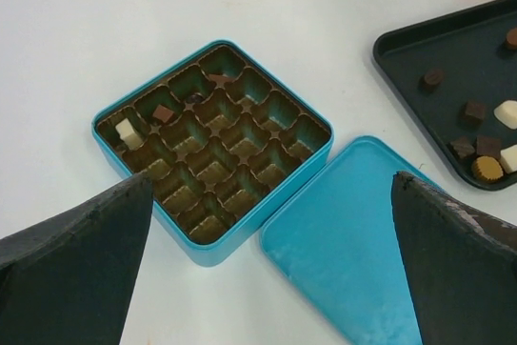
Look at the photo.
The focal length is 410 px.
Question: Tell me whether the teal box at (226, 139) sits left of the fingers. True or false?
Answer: True.

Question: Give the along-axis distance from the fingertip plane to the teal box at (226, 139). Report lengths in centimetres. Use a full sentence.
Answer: Looking down the gripper's axis, the fingertips are behind the teal box at (226, 139) by 18.9 centimetres.

